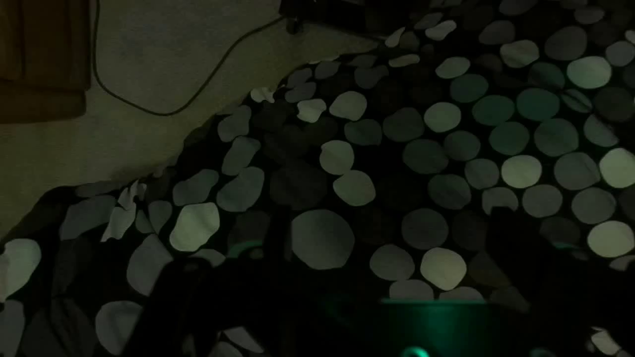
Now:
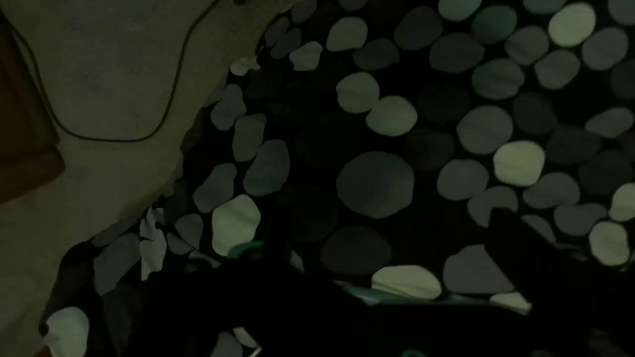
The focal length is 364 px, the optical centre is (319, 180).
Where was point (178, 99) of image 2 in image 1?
[207, 92]
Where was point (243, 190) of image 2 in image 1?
[214, 199]
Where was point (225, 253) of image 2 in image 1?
[178, 247]
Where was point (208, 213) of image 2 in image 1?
[179, 207]
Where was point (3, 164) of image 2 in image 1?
[31, 90]
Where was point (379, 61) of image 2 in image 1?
[363, 139]
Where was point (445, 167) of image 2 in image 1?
[383, 246]
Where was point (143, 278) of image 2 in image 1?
[102, 240]
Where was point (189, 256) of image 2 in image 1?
[147, 236]
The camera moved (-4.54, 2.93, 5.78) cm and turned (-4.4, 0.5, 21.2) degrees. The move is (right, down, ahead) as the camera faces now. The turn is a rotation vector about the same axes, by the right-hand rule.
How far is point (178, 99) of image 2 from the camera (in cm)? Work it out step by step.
Match in image 1: (207, 92)
Lens distortion: small
With the camera's turn undone = (207, 92) rotated by (4.4, -0.5, -21.2) degrees = (172, 111)
Parallax in y = 111 - 99 = 12 px
Pixels from centre = 111 - 180 = -69 px
Depth = (focal length × move down - pixels from centre × move ahead) / parallax = (364 × 2.93 - (-69) × 5.78) / 12 = (1066.52 - (-398.82)) / 12 = 1465.34 / 12 = 122.1 cm
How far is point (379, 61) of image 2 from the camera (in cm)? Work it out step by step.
Match in image 1: (363, 139)
Lens distortion: small
With the camera's turn undone = (363, 139) rotated by (4.4, -0.5, -21.2) degrees = (337, 98)
Parallax in x = 337 - 379 = -42 px
Pixels from centre = 337 - 319 = 18 px
Depth = (focal length × move right - pixels from centre × move ahead) / parallax = (364 × (-4.54) - 18 × 5.78) / (-42) = (-1652.56 - 104.04) / (-42) = -1756.6 / (-42) = 41.8 cm
